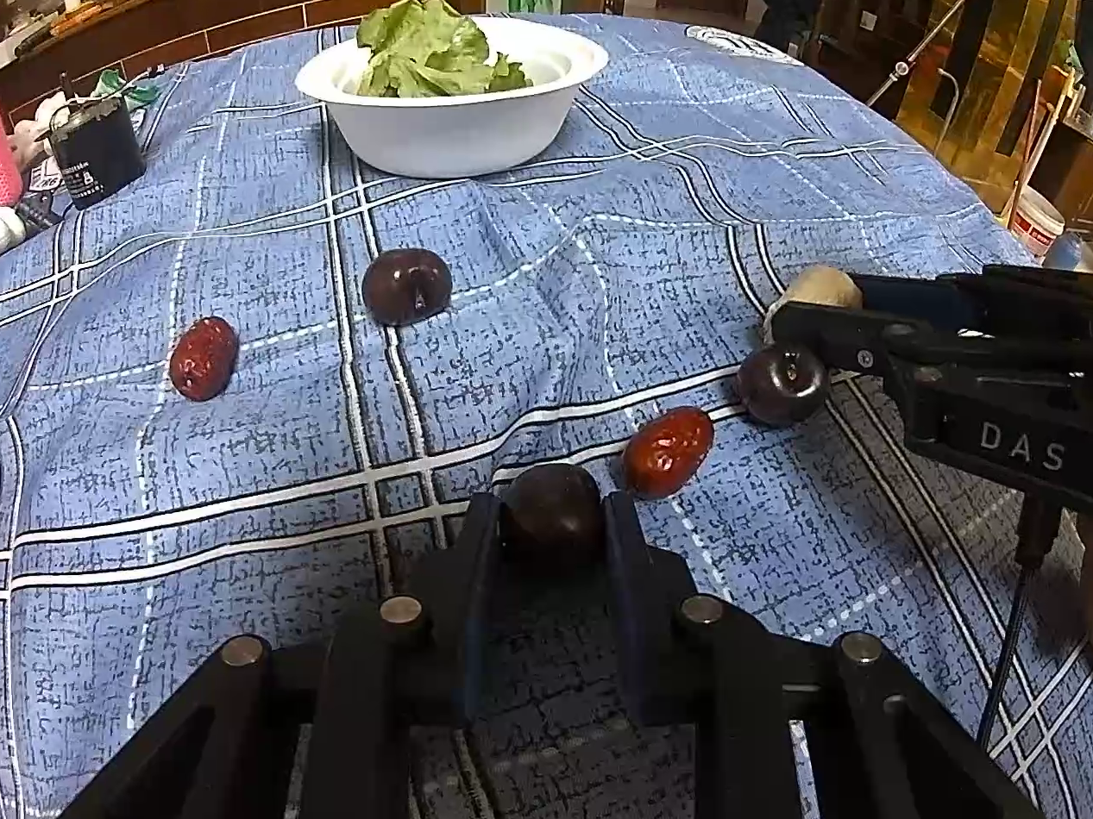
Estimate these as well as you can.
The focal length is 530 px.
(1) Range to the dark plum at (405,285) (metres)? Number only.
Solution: 0.157
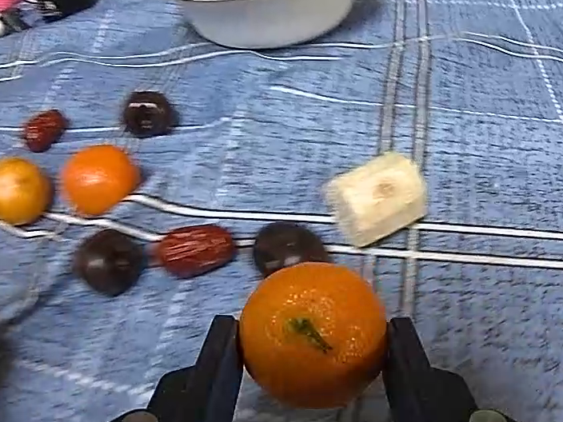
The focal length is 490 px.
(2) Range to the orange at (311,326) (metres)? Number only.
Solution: 0.104
